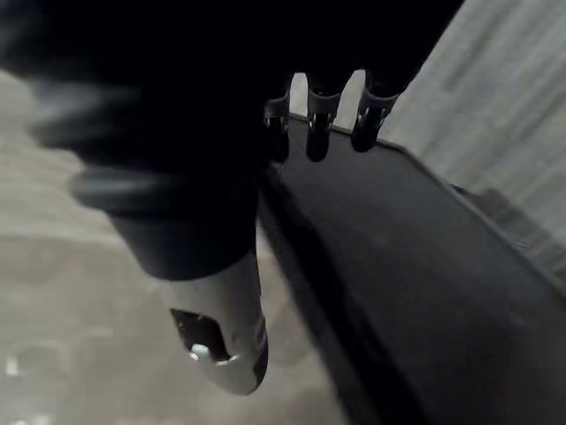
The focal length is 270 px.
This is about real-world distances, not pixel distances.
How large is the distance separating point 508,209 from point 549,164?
10.0cm

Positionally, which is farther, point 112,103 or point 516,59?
point 516,59

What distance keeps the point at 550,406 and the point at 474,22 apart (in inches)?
27.93

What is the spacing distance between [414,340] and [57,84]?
0.185 metres

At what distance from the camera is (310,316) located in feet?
0.472

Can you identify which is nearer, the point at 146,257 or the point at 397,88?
the point at 146,257

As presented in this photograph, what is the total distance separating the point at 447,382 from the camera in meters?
0.145

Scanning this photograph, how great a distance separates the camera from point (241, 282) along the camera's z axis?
0.247ft

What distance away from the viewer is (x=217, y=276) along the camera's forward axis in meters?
0.066

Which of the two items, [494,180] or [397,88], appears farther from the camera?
[494,180]

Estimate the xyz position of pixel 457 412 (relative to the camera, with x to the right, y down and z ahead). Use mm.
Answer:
(93, 98, 135)

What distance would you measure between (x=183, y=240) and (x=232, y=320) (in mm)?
33

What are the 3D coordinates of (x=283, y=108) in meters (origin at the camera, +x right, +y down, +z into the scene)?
(0.004, -0.061, 0.145)

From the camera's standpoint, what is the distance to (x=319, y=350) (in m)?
0.131

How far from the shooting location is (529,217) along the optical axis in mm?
503

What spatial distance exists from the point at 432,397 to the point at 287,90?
0.171 m

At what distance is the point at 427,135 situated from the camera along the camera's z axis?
2.101 ft

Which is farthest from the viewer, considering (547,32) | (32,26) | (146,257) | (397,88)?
(547,32)

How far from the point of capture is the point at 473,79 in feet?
1.852

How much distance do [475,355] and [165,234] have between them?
201mm

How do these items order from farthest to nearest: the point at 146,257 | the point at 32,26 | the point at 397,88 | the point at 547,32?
the point at 547,32
the point at 397,88
the point at 146,257
the point at 32,26

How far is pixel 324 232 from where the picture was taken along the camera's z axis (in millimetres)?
207

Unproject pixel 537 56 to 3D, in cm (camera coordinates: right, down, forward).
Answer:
(48.6, -30.6, 48.4)
